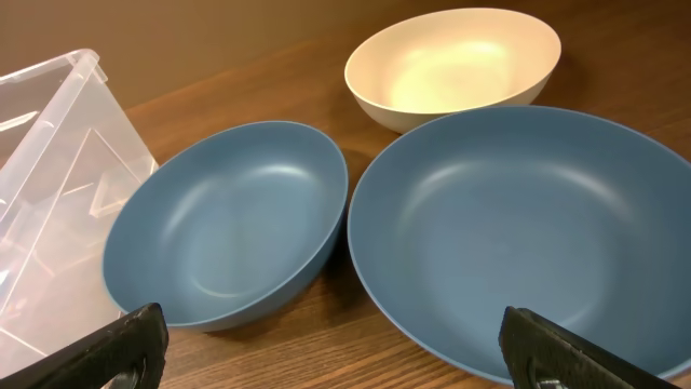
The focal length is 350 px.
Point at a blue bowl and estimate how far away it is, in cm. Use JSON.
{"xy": [221, 238], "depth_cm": 31.1}
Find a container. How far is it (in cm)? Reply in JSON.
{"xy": [78, 162], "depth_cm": 27.7}
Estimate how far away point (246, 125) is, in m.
0.34
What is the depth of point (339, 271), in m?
0.26
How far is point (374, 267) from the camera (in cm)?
22.4
